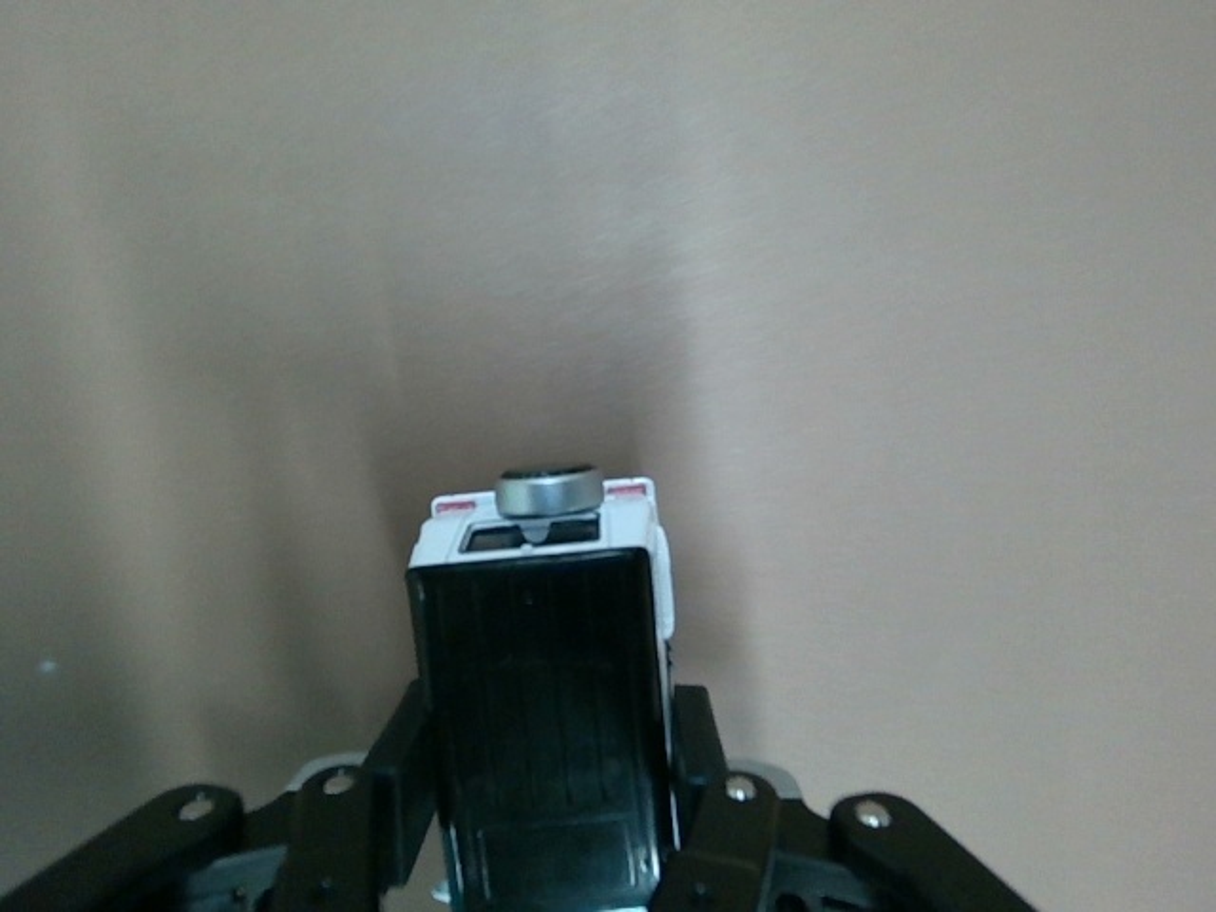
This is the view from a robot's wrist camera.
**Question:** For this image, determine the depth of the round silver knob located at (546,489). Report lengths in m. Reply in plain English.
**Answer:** The camera is separated from the round silver knob located at (546,489) by 0.139 m.

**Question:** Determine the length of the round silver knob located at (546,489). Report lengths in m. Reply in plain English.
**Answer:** The longest visible dimension of the round silver knob located at (546,489) is 0.020 m.

